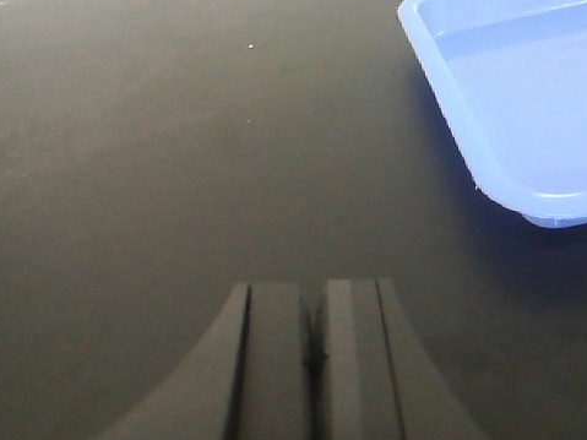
How much distance separates the camera from the spot at pixel (291, 136)? Answer in a sentence. The camera is separated from the spot at pixel (291, 136) by 0.383 m.
Can you tell how much farther the camera is from the spot at pixel (41, 307) than from the spot at pixel (50, 419)? Answer in a sentence. Relative to the camera, the spot at pixel (41, 307) is deeper than the spot at pixel (50, 419) by 0.052 m.
From where this photo was taken, how far away is the spot at pixel (267, 130)? Answer in a sentence. From the lens, the spot at pixel (267, 130) is about 0.396 m away.
Going by depth from the camera, is the spot at pixel (152, 71) the nearer one relative to the spot at pixel (376, 210)? nope
distance camera the spot at pixel (126, 114)
Answer in a sentence. Relative to the camera, the spot at pixel (126, 114) sits at a depth of 0.455 m.
From the spot at pixel (41, 307), how far is the spot at pixel (50, 419)? Answer in a sentence. The 3D distance between the spot at pixel (41, 307) and the spot at pixel (50, 419) comes to 0.070 m.
